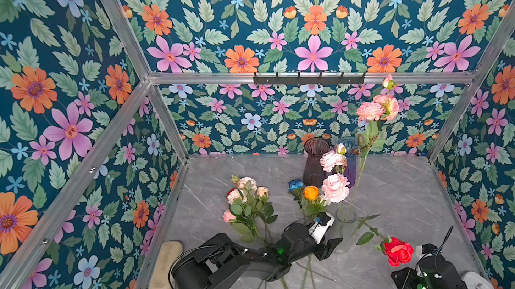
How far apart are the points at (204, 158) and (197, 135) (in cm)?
12.2
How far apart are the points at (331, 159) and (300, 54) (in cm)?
41.6
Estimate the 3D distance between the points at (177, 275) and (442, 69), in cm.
104.8
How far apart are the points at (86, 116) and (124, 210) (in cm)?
31.8
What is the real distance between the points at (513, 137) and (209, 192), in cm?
109.7
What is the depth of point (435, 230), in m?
0.978
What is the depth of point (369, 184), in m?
1.120
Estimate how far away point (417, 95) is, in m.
1.026
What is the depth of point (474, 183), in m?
0.983
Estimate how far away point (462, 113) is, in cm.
104.8
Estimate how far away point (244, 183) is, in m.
1.011
